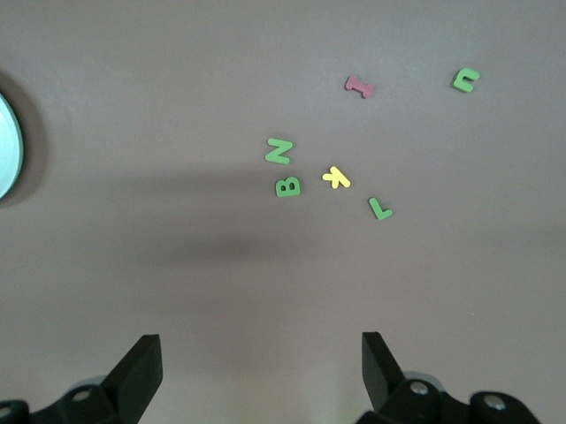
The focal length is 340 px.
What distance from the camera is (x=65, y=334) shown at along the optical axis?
0.48 meters

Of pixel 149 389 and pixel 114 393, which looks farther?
pixel 149 389

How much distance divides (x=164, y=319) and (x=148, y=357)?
34.6 cm

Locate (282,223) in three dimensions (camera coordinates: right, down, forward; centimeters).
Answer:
(-0.3, 1.2, 39.6)

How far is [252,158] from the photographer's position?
14.68 inches

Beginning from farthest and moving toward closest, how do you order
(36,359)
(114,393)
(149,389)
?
(36,359)
(149,389)
(114,393)

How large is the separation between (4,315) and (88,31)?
0.40 m

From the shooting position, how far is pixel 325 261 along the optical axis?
0.41m

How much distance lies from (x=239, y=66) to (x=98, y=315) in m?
0.37

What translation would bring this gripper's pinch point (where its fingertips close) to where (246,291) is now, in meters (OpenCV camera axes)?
(-0.038, 0.038, 0.265)

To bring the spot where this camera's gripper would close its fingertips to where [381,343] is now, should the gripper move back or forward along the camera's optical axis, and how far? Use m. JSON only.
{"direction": "back", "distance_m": 0.028}

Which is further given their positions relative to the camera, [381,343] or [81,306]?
[81,306]

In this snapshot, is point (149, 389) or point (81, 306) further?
point (81, 306)

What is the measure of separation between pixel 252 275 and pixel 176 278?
98 millimetres

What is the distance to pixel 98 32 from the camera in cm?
34.7

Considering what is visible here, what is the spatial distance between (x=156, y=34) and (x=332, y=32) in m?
0.18

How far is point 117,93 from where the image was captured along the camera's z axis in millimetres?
363

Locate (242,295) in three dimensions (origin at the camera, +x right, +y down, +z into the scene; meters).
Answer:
(-0.054, 0.104, 0.432)

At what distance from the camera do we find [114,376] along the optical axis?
0.12 metres

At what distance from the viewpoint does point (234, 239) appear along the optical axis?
1.334 feet

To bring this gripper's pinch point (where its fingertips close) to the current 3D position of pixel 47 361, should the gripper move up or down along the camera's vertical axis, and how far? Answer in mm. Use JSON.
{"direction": "down", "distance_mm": 158}

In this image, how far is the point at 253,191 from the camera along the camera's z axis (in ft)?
1.26

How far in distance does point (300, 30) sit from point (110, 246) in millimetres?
334

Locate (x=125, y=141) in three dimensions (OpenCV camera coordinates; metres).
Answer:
(-0.177, -0.079, 0.377)

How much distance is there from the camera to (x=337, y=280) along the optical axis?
41.6 cm

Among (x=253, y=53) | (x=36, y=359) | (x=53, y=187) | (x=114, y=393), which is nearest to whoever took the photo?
(x=114, y=393)

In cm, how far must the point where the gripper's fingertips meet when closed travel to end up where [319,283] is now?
26.1
